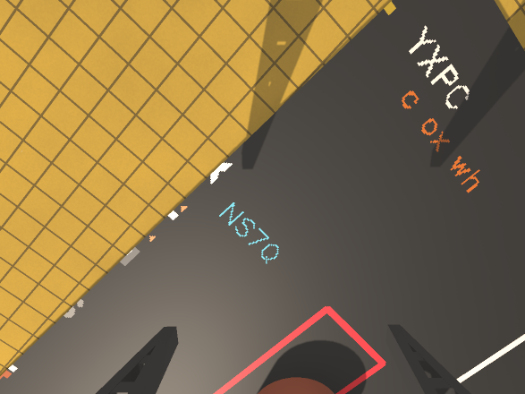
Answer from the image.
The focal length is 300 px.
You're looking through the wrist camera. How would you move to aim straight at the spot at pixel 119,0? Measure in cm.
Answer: 5.8 to the left, 10.9 up
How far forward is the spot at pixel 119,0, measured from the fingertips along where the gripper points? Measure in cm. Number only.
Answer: 4.1
